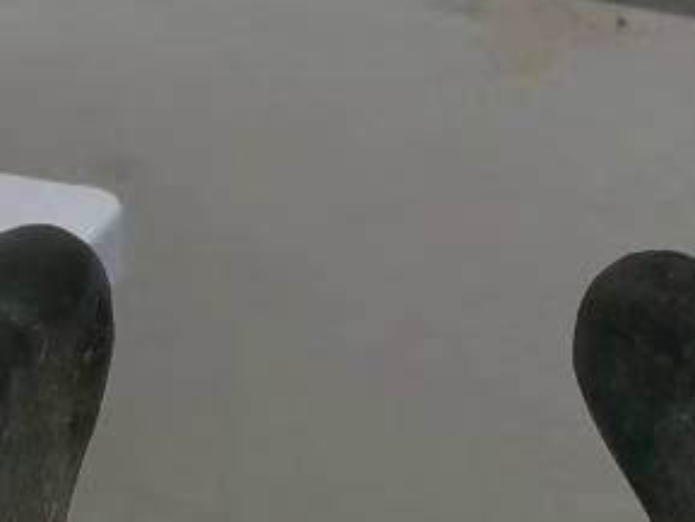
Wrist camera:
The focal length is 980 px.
Prompt: From the camera's point of view, which is nearer: pixel (78, 398) or pixel (292, 157)?
Response: Pixel (78, 398).

Prompt: In this photo, does pixel (383, 126) lie less than 100 centimeters from the point the shot was taken from?
Response: Yes.

Prompt: What distance is pixel (448, 386) from the camera at? [centimetres]
Response: 67.1 centimeters.

Prompt: Of the two, pixel (313, 402) and pixel (612, 198), which one is farther back?
Response: Pixel (313, 402).

Prompt: What's the depth to pixel (188, 10)? [centimetres]
Response: 58.6 centimeters.

Prompt: If I drew a straight line from pixel (612, 198) to pixel (188, 10), how long would it be? [centimetres]
Response: 28.2 centimeters.

Prompt: What is the true 3D distance from pixel (292, 157) to pixel (313, 402)? [centimetres]
Response: 18.3 centimeters.

